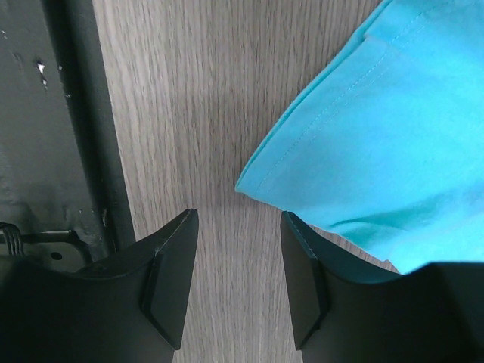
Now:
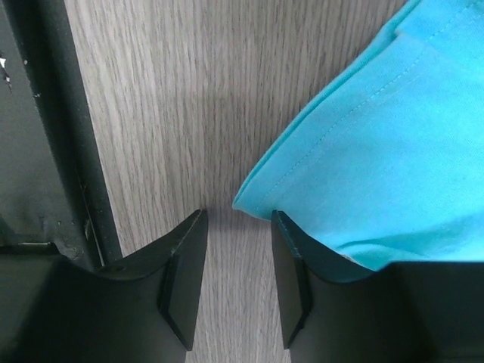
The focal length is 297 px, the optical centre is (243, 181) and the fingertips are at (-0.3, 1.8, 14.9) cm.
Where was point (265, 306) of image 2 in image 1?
[266, 288]
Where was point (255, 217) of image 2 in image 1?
[255, 199]
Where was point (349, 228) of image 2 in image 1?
[338, 208]
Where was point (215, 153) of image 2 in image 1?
[219, 143]
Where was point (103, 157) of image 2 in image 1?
[122, 149]
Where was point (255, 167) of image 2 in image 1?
[254, 153]
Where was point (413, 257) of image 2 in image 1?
[395, 232]
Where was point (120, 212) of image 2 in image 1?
[135, 200]
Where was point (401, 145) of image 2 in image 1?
[376, 131]
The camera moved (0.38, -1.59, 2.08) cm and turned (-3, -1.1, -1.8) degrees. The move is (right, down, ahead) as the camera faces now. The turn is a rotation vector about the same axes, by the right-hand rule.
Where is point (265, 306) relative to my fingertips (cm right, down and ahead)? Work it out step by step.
Same point in image 1: (266, 288)
Lens distortion: small
With the camera's turn undone = (266, 288) rotated by (3, 1.1, 1.8) degrees = (268, 272)
Shift in y = 272 − 306 = -34 px
Pixels from centre = 272 − 181 = 91 px
Depth = (focal length × move down − pixels from centre × move ahead) / shift = (297 × (-1.59) − 91 × 2.08) / (-34) = (-472.23 − 189.28) / (-34) = -661.51 / (-34) = 19.5 cm
Right of the camera = (x − centre x) × depth / focal length = (265 − 243) × 19.5 / 297 = 1.4 cm
Down from the camera = (y − centre y) × depth / focal length = (306 − 181) × 19.5 / 297 = 8.2 cm
From the fingertips = (right, down, depth) − fingertips = (1.4, 8.2, 19.5) − (-0.3, 1.8, 14.9) = (1.7, 6.4, 4.6) cm
Is that point where the fingertips would close? no
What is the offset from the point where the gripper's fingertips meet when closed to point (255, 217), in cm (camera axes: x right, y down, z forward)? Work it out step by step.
Same point in image 1: (255, 199)
Lens distortion: small
With the camera's turn undone = (255, 199) rotated by (3, 1.1, 1.8) degrees = (260, 184)
Shift in y = 184 − 217 = -33 px
Pixels from centre = 184 − 181 = 3 px
Depth = (focal length × move down − pixels from centre × move ahead) / shift = (297 × (-1.59) − 3 × 2.08) / (-33) = (-472.23 − 6.24) / (-33) = -478.47 / (-33) = 14.5 cm
Right of the camera = (x − centre x) × depth / focal length = (255 − 243) × 14.5 / 297 = 0.6 cm
Down from the camera = (y − centre y) × depth / focal length = (217 − 181) × 14.5 / 297 = 1.8 cm
From the fingertips = (right, down, depth) − fingertips = (0.6, 1.8, 14.5) − (-0.3, 1.8, 14.9) = (0.9, 0.0, -0.4) cm
Is that point where the fingertips would close? yes
